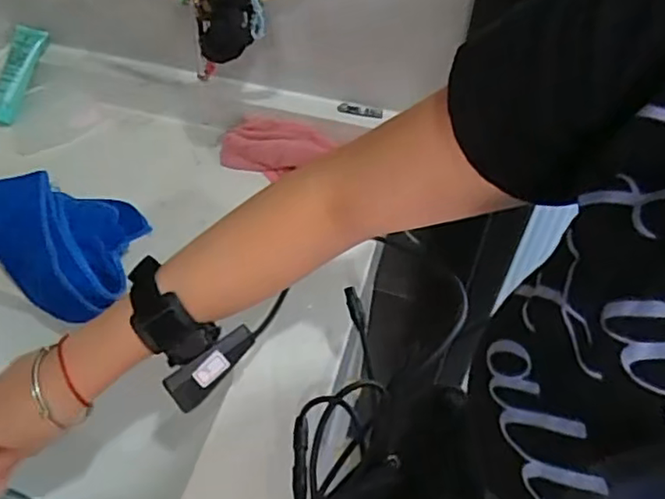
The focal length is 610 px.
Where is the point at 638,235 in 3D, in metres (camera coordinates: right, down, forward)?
(0.097, -0.005, 0.204)

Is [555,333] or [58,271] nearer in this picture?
[555,333]

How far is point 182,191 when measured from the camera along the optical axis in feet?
2.165

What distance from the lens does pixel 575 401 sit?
21.7 cm

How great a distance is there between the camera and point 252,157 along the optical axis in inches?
25.84

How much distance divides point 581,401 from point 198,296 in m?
0.255

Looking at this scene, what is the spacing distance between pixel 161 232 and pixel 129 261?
0.044m

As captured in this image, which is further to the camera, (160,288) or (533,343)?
(160,288)

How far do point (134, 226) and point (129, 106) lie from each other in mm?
192

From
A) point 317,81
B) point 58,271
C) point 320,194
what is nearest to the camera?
point 320,194

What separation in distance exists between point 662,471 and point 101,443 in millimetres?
528

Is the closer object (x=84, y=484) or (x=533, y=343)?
(x=533, y=343)

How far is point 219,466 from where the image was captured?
1.535ft

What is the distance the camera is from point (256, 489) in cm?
46.4

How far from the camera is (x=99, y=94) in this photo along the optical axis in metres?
0.728

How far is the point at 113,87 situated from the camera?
695 millimetres

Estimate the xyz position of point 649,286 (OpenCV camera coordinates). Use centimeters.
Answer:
(9.5, 1.1, 19.4)

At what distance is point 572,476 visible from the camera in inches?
8.41

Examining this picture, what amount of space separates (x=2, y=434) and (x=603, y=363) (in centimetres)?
38.5

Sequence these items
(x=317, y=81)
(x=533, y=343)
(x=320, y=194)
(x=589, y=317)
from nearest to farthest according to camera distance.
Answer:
(x=589, y=317)
(x=533, y=343)
(x=320, y=194)
(x=317, y=81)

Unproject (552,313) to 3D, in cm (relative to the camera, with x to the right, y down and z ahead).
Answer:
(7.9, 2.2, 23.3)

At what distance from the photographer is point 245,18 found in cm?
51.3

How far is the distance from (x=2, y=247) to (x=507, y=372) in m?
0.492
